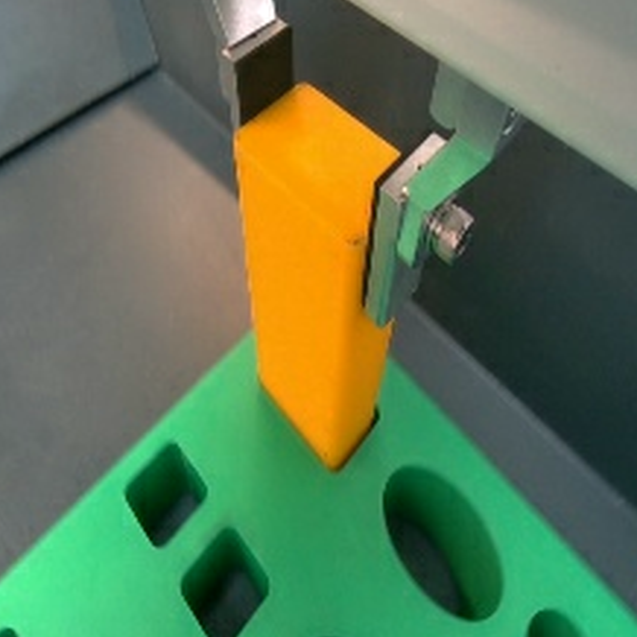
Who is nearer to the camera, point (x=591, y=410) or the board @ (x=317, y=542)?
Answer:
board @ (x=317, y=542)
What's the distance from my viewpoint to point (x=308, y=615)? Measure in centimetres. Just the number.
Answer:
17.5
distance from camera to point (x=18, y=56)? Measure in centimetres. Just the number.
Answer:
34.4
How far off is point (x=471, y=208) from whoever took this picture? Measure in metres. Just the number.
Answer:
0.266
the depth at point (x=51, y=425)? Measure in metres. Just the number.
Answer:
0.252
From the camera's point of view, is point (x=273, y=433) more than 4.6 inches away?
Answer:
yes
